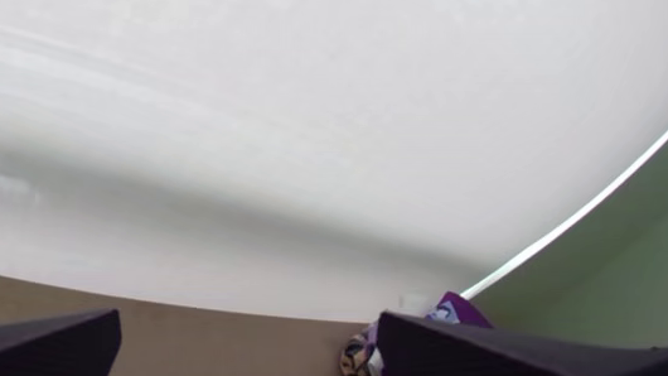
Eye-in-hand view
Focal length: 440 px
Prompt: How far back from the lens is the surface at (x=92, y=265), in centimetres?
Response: 46.6 cm

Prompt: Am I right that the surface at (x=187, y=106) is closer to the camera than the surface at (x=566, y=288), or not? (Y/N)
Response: Y

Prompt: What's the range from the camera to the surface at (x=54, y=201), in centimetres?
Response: 41.8 cm

